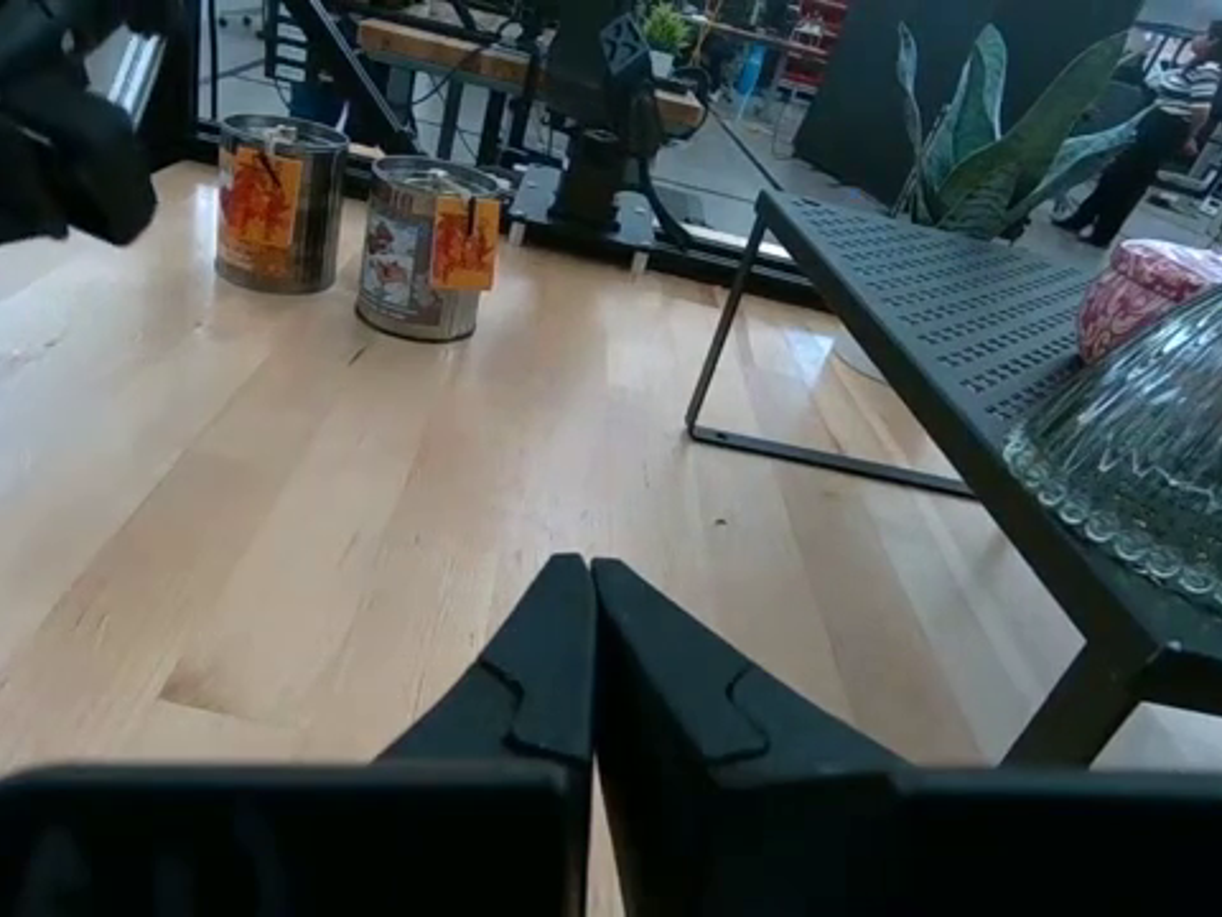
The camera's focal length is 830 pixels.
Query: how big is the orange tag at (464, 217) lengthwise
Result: 4.9 cm.
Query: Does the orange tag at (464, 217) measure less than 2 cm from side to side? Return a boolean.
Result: False
